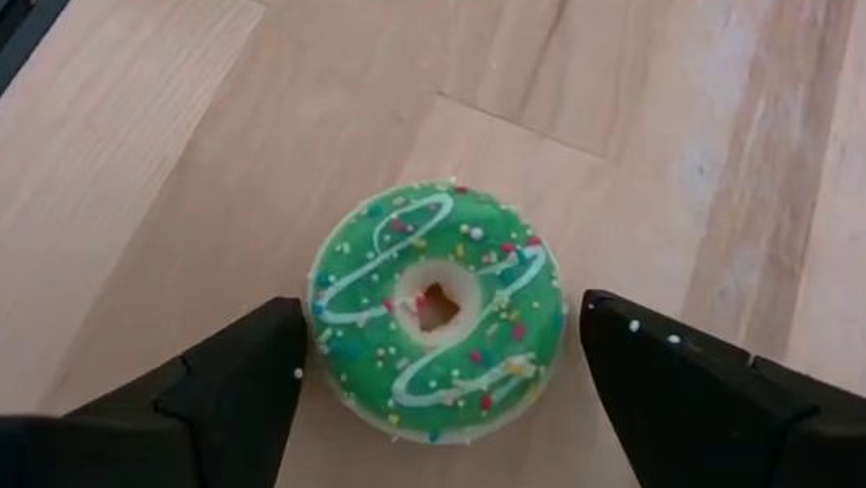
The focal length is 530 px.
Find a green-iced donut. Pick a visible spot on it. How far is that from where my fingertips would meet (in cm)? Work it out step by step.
Where the fingertips would meet: pixel (446, 309), depth ≈ 10.9 cm
Green-iced donut: pixel (432, 251), depth ≈ 9.2 cm
Forward = object depth − fingertip depth = 9.2 − 10.9 = -1.7 cm
Right of the fingertips ≈ -0.4 cm
Down from the fingertips ≈ -1.3 cm
Straight-line distance = √(forward² + right² + down²) = √((-1.7)² + (-0.4)² + (-1.3)²) = 2.2 cm
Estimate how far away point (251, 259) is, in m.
0.10
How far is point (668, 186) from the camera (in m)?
0.12
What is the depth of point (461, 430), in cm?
8.7
